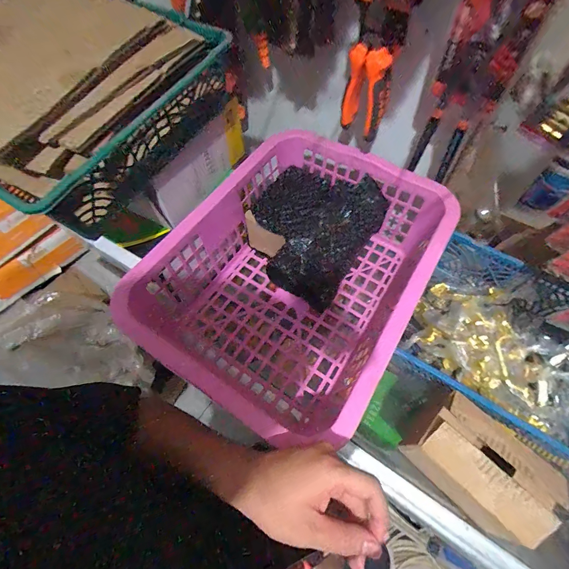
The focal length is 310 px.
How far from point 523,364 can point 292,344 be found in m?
0.316

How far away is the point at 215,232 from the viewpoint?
0.473 metres

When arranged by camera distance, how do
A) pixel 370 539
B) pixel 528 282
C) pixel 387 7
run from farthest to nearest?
pixel 528 282
pixel 387 7
pixel 370 539

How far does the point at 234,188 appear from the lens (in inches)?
18.57

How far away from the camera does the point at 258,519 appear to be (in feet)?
0.764

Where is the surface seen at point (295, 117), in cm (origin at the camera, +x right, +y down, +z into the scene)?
(2.2, -33.0, 61.6)

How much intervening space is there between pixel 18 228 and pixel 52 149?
0.336 m

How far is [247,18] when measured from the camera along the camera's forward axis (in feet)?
1.188

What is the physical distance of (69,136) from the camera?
0.941 ft

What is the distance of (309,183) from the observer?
1.721ft

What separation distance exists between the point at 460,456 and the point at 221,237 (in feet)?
1.370

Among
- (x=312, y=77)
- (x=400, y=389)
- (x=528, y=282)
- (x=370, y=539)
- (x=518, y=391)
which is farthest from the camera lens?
(x=400, y=389)

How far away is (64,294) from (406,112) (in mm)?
654

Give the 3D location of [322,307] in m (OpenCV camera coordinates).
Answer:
(0.063, 0.037, 0.508)

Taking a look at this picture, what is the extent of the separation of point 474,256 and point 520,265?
0.061m

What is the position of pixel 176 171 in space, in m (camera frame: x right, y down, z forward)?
(-0.134, -0.139, 0.386)

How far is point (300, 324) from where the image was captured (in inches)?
19.56

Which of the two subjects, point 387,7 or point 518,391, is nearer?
point 387,7

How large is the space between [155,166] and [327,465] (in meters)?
0.341

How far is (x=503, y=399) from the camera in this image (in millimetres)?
408

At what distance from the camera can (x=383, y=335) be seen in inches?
13.75

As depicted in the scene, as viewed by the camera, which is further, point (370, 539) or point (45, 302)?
point (45, 302)

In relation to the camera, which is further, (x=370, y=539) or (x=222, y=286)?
(x=222, y=286)
